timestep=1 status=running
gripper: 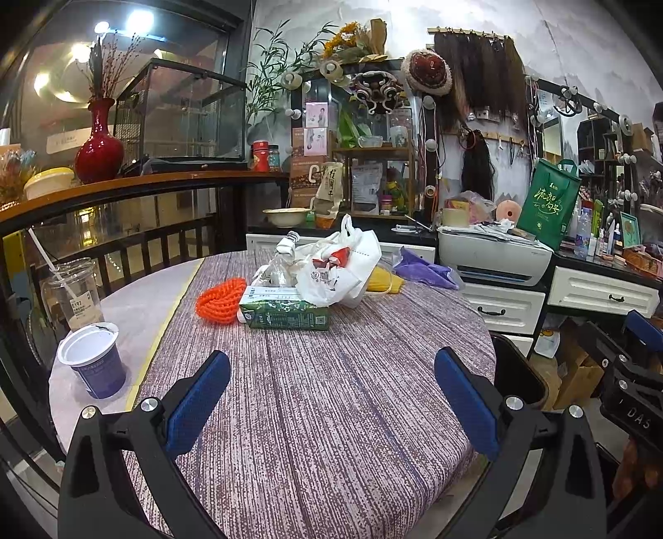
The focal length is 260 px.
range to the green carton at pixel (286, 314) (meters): 0.323
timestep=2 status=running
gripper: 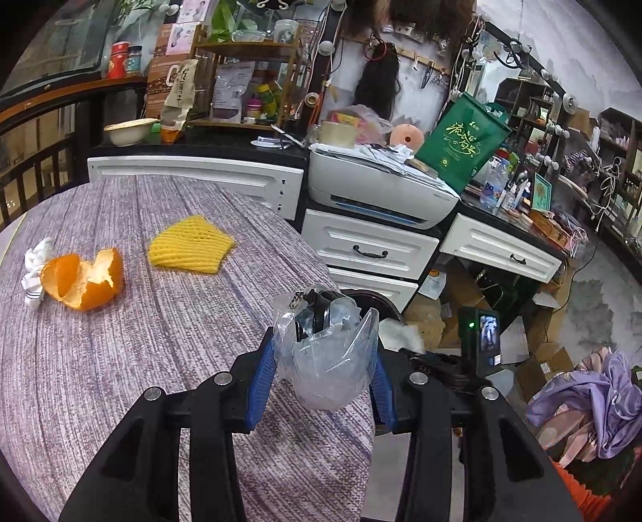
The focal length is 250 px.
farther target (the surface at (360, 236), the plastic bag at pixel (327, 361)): surface at (360, 236)
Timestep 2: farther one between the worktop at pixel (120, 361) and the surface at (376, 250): surface at (376, 250)
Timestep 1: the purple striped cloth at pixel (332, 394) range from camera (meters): 0.228
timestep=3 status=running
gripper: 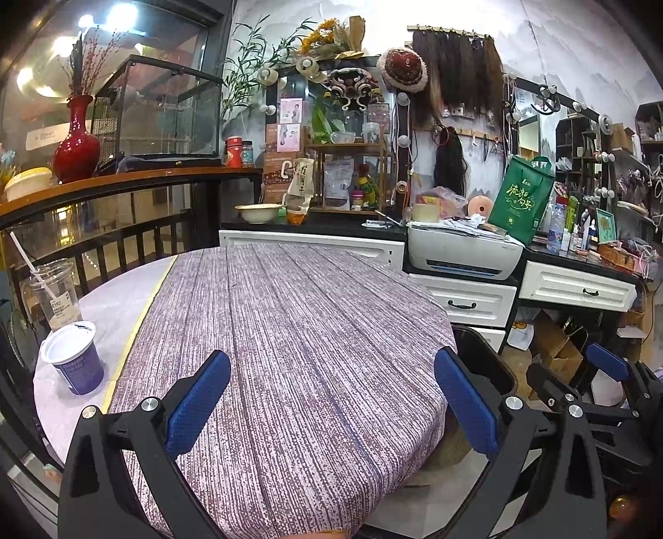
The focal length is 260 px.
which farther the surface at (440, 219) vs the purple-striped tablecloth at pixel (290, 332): surface at (440, 219)
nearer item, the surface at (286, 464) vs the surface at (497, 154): surface at (286, 464)
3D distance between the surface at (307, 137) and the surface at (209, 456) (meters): 1.106
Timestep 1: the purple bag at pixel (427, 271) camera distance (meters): 0.493
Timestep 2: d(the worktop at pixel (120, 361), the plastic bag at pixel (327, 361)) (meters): 0.186
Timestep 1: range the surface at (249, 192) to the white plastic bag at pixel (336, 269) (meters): 1.403
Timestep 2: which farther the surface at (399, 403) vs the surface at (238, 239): surface at (238, 239)
